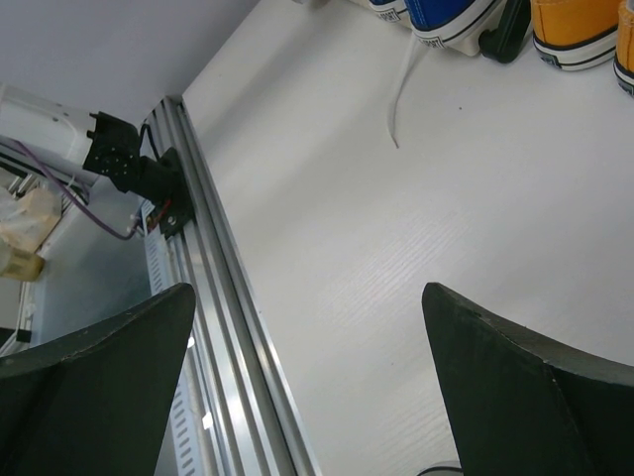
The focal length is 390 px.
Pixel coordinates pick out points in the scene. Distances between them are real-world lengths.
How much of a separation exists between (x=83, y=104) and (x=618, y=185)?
0.906 m

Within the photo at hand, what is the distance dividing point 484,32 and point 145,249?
22.30 inches

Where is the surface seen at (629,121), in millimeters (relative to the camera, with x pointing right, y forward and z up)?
(224, 274, 86)

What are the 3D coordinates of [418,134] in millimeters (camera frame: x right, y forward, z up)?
(101, 387, 107)

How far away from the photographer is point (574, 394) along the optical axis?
0.063 metres

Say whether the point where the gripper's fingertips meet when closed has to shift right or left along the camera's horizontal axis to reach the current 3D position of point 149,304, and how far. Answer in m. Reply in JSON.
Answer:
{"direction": "left", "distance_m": 0.046}

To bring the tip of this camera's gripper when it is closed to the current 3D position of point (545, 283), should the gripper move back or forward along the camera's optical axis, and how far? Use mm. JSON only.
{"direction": "forward", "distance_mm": 121}

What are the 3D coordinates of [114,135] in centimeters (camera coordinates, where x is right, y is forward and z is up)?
(-28.6, 54.4, 14.9)

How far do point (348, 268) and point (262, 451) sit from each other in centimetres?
19.1

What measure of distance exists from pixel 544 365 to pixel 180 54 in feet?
2.945

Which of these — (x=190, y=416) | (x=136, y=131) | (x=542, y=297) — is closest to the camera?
(x=542, y=297)

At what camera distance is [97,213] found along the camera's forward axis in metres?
0.844

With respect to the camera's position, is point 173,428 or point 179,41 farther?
point 179,41

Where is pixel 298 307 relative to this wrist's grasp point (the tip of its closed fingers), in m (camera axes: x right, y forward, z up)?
(-0.015, 0.250, -0.048)

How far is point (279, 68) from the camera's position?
1.959 ft

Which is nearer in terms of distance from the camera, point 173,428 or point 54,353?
point 54,353

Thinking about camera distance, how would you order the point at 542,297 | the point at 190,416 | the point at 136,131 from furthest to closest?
1. the point at 136,131
2. the point at 190,416
3. the point at 542,297

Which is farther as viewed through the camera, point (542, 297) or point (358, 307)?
point (358, 307)

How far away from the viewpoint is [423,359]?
30.3cm

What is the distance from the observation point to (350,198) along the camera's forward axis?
0.411 meters

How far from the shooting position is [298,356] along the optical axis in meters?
0.378

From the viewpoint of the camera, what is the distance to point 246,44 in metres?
0.702

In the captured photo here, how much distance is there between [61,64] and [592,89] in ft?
2.811

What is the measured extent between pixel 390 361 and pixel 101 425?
0.264 m

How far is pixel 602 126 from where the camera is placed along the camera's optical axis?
284 mm

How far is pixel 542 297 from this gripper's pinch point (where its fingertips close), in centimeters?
20.1

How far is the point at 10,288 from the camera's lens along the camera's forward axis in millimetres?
939
